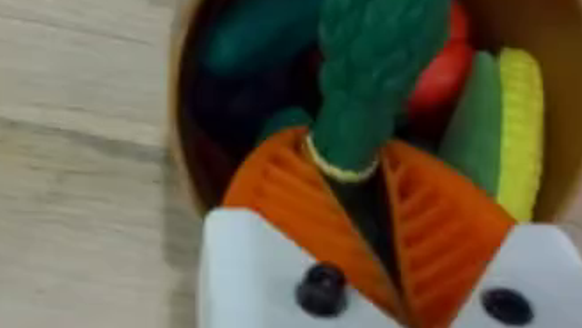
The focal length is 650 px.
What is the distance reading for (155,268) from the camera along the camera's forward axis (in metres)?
0.289

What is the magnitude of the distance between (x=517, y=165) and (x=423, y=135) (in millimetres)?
36

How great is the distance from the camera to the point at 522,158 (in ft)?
0.757

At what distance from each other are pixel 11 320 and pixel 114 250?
57mm

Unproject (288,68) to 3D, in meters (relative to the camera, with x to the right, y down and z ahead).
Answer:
(-0.001, -0.036, 0.244)

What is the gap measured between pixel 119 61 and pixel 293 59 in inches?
3.28

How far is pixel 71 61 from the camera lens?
27.4 cm

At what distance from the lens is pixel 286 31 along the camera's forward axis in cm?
23.4

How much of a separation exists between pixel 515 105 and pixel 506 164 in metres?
0.023

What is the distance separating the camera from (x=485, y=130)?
0.232 metres

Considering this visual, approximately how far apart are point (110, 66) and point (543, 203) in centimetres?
17.8

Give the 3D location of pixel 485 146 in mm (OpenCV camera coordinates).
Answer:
(64, -6, 230)

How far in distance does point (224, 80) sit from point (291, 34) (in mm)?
29

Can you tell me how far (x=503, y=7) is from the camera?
0.820 ft

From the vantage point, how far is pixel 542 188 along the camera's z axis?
9.39 inches

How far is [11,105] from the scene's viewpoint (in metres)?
0.271

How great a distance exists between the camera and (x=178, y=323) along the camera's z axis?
0.964 ft

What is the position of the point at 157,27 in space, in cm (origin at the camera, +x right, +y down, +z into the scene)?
(-5.9, -6.0, 27.9)
